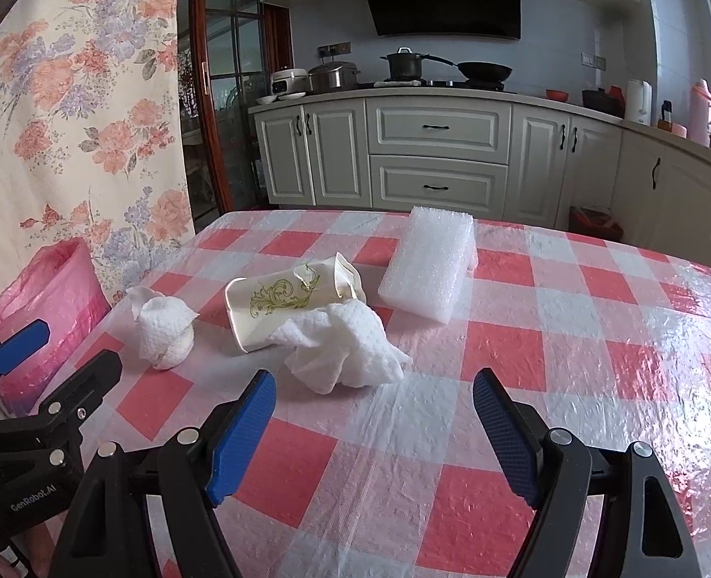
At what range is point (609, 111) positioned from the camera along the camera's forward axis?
3.180ft

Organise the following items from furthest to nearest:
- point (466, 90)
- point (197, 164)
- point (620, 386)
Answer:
point (197, 164)
point (466, 90)
point (620, 386)

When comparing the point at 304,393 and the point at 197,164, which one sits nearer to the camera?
the point at 304,393

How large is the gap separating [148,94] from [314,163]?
1323 millimetres

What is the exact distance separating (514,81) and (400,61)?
2.310ft

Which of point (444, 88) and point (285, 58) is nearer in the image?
point (444, 88)

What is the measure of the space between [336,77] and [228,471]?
1917 mm

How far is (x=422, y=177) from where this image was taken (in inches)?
60.37

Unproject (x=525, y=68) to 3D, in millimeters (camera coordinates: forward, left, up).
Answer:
(1299, -996, 1345)

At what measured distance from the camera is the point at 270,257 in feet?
1.07

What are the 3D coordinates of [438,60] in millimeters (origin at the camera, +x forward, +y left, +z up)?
(1311, -431, 1259)

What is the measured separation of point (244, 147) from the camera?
1966 mm

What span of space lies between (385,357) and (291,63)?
8.264 ft

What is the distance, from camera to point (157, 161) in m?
0.55

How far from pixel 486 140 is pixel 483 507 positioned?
1.54 meters

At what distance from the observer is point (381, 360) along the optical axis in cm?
16.0

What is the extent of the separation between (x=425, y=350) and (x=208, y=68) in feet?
6.70

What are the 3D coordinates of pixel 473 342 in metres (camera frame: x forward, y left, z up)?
(0.199, -0.080, -0.037)

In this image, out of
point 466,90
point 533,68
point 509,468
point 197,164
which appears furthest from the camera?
point 197,164

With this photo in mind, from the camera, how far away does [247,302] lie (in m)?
0.21

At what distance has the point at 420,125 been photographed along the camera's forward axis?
1.38m

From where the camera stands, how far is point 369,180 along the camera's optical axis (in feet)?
5.47

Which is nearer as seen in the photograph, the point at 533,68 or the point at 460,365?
the point at 460,365
